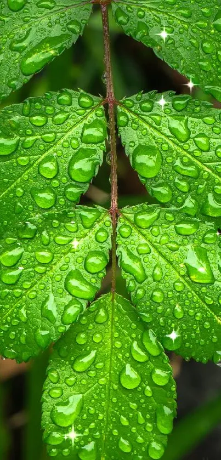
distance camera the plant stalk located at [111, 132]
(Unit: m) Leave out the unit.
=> 0.112
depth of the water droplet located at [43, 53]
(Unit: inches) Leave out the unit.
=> 4.4
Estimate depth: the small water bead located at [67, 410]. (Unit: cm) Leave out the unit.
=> 10.3
